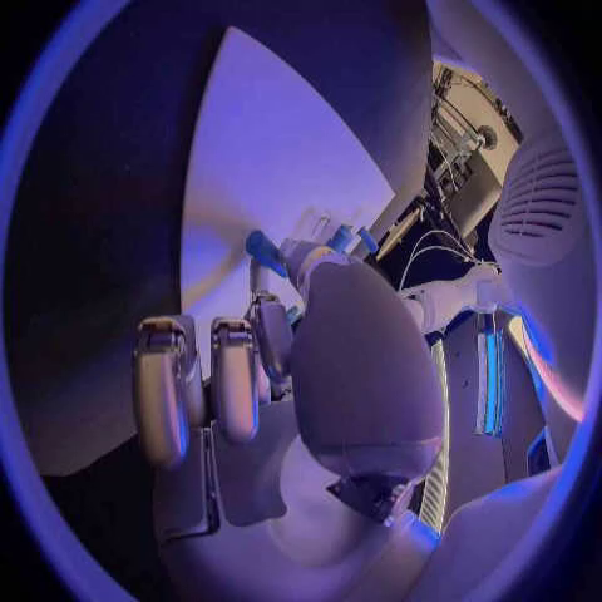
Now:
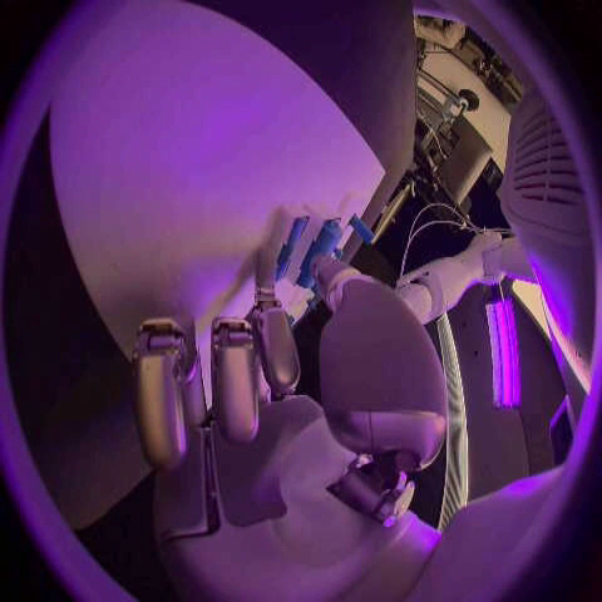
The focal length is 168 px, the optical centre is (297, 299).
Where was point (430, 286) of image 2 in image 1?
[424, 304]
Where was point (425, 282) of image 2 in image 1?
[420, 299]
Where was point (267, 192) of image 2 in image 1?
[305, 196]
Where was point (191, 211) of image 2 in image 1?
[259, 196]
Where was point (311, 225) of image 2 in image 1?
[330, 225]
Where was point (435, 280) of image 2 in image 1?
[430, 299]
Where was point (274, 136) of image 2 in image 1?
[317, 159]
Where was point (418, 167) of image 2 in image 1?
[428, 194]
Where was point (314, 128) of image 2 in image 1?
[342, 157]
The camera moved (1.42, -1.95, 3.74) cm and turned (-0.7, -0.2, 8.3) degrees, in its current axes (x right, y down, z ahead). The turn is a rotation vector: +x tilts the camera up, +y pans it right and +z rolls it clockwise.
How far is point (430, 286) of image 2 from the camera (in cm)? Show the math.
In image 1: (424, 304)
Lens distortion: too large to triangulate
Depth: about 33.2 cm
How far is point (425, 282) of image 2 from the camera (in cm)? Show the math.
In image 1: (420, 299)
Lens distortion: too large to triangulate
Depth: about 34.1 cm
